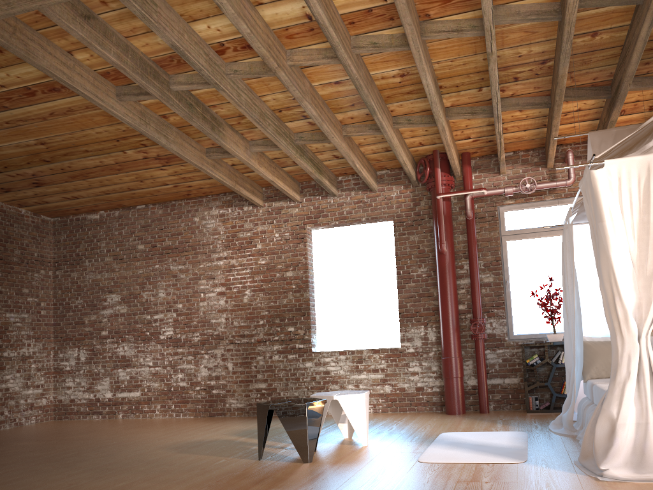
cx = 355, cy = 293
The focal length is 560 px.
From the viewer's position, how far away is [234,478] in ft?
13.9

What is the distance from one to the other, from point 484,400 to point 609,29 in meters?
4.30

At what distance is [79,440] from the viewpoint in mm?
6716

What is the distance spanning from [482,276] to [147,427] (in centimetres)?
493

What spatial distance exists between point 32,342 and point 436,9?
7913mm

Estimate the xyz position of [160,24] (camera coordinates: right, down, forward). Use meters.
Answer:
(-1.43, -1.97, 4.12)

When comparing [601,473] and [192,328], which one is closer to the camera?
[601,473]

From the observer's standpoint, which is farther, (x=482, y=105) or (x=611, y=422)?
(x=482, y=105)

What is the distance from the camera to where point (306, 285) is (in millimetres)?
8133

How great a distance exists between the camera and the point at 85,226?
931 cm

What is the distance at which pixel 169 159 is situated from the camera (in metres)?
7.22

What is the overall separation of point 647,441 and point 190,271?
6.87 meters

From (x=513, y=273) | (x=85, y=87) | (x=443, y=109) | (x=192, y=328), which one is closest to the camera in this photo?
(x=85, y=87)

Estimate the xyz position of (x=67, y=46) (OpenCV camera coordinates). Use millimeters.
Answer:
(-2413, -2074, 4718)

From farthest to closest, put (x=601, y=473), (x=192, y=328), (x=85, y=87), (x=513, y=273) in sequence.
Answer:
(x=192, y=328), (x=513, y=273), (x=85, y=87), (x=601, y=473)

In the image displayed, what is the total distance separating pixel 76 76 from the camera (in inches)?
193

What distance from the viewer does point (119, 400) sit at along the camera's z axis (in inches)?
349

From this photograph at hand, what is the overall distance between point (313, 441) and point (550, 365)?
12.3 feet

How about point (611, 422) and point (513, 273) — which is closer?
point (611, 422)

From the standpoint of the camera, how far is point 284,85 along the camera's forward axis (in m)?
4.99

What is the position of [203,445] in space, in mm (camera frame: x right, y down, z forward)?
(-1553, 1571, 5818)

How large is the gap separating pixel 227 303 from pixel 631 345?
6056 millimetres

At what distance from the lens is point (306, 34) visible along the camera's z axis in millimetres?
4698
